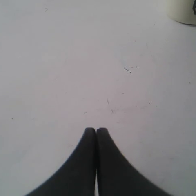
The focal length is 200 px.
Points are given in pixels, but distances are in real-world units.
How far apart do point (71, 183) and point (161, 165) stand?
0.574 feet

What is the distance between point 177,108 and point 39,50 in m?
0.243

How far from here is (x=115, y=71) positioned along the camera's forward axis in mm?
311

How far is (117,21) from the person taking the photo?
1.319ft

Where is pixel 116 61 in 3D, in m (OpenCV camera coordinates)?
(0.030, -0.059, 0.325)

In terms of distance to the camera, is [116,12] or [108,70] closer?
[108,70]

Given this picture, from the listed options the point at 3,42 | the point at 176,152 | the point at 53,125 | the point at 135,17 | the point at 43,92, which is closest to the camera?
the point at 176,152

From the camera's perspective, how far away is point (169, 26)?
384 millimetres

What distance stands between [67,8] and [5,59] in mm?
193

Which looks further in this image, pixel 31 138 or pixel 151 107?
pixel 151 107

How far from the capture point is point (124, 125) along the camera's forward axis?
249 mm

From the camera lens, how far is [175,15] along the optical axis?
1.251ft

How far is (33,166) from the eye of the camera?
0.220m

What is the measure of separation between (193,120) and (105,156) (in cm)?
20.2

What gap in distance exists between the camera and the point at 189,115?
0.844ft

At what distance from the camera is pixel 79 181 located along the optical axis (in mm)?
67

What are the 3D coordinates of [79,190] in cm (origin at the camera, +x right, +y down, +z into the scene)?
(-0.6, 2.8, 6.2)
